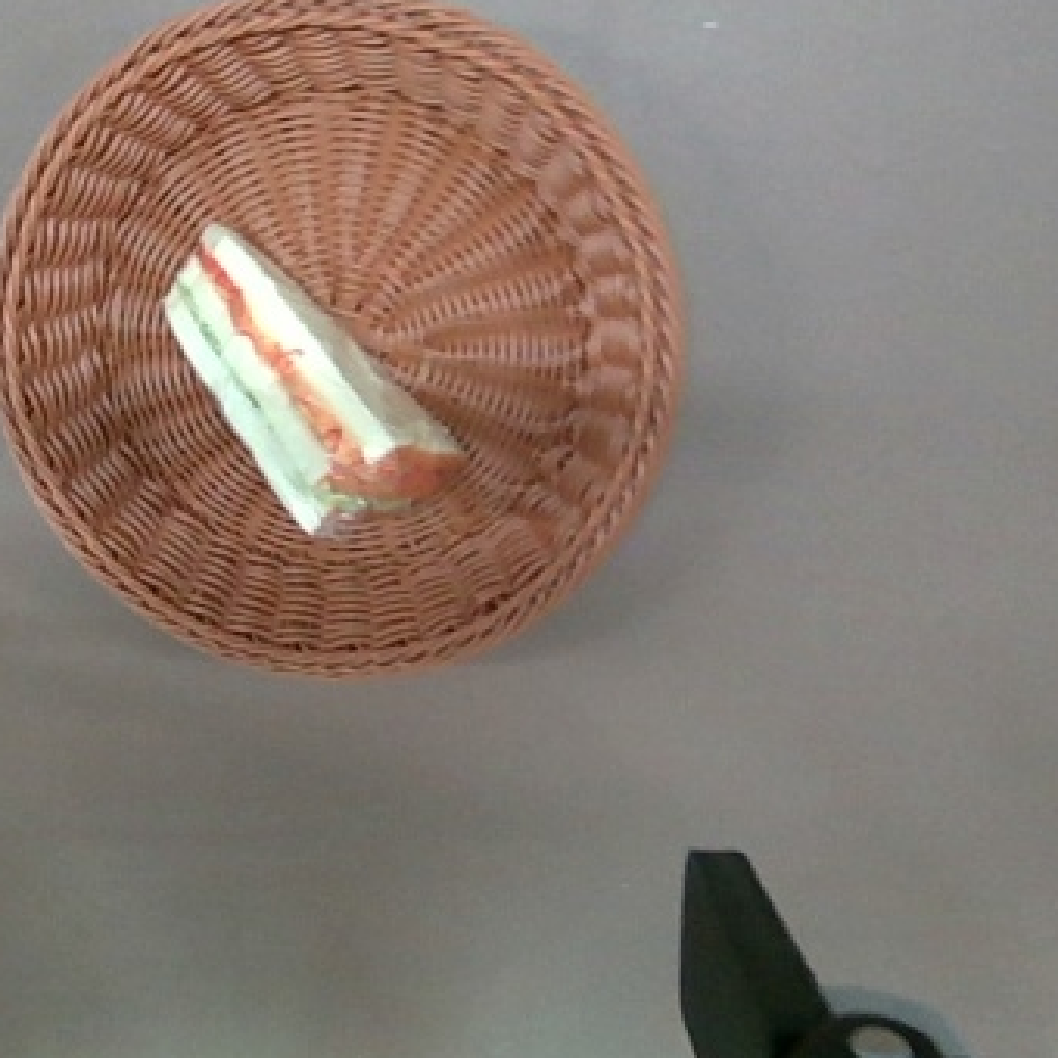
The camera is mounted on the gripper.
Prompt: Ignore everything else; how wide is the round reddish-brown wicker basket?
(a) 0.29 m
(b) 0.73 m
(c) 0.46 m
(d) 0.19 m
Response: (a)

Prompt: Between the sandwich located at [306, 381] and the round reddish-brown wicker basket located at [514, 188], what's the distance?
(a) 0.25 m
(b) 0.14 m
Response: (b)

